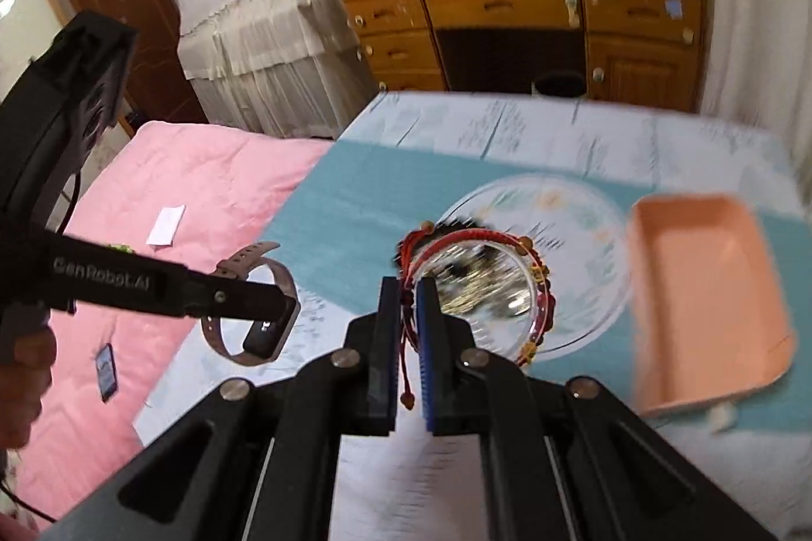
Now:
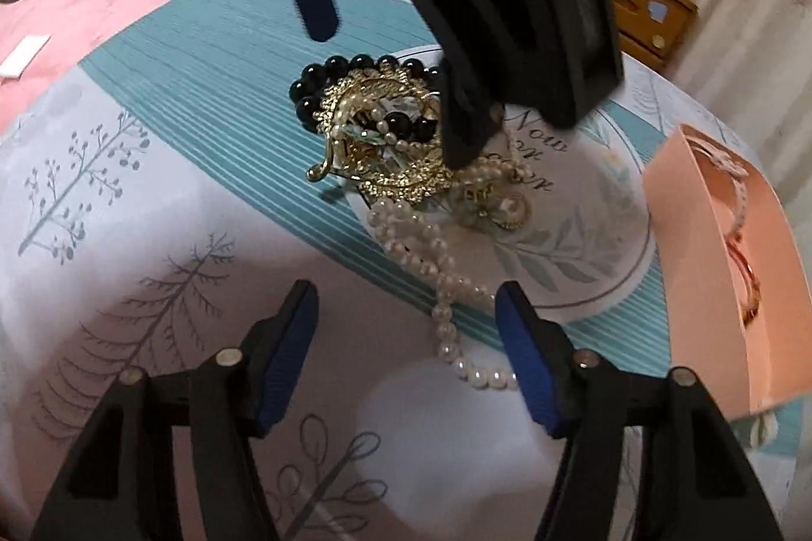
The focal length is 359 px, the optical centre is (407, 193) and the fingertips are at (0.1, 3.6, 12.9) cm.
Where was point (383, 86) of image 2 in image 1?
[438, 250]
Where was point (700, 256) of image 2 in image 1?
[656, 297]
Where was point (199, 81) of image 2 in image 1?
[342, 263]
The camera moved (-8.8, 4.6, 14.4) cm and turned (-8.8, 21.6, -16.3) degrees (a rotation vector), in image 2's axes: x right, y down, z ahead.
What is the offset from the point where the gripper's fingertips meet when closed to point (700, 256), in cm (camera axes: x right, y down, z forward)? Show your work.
In image 1: (656, 297)
Lens distortion: too large to triangulate
Depth: about 13.2 cm
Right of the camera: about 14.6 cm
Down from the camera: about 3.1 cm
Offset = (right, down, depth) - fingertips = (14.6, 3.1, 13.2) - (0.1, 3.6, 12.9) = (14.5, -0.5, 0.3) cm
Between the fingers? no
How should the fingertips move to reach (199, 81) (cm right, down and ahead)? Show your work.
In image 1: (342, 263)
Lens distortion: too large to triangulate
Depth: about 18.7 cm
Right of the camera: about -12.8 cm
Down from the camera: about -6.9 cm
Offset = (right, down, depth) - fingertips = (-12.8, -6.9, 18.7) - (0.1, 3.6, 12.9) = (-12.9, -10.5, 5.8) cm
Between the fingers? no
